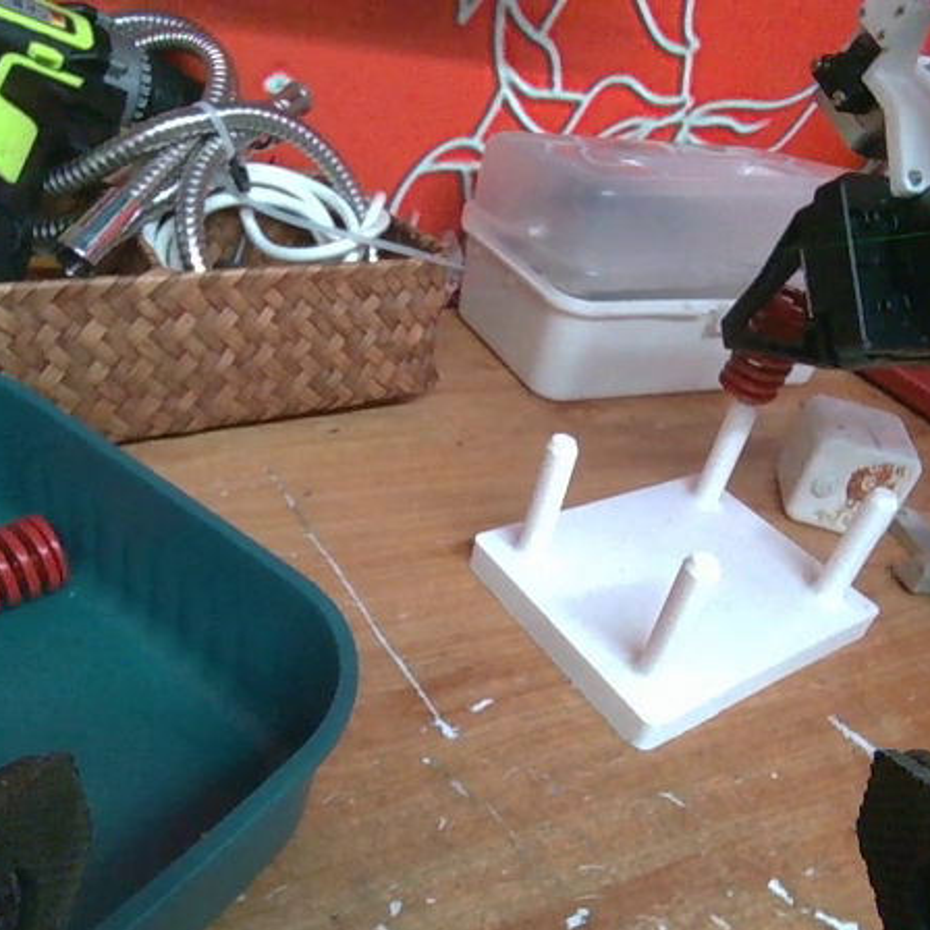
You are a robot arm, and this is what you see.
**Which is nearer to the camera, would you say: the table at pixel (412, 831) or the spring at pixel (750, 380)?**
The table.

**What width must the gripper clear to close on the small white block at pixel (848, 461)? Give it in centimetres.**
7.3cm.

**How far does the camera sit from the wicker basket at pixel (162, 322)? Give it in centimetres.**
36.3cm.

**between the back peg at pixel (719, 461) and the fixture at pixel (681, 613) which is further from camera**
The back peg.

**How far are the wicker basket at pixel (162, 322) and the spring at pixel (750, 380) from each other? Give it in centimetres.**
27.4cm.

**Which of the tray at pixel (235, 623) or the small white block at pixel (848, 461) is the shorter distance from the camera?**
The tray.

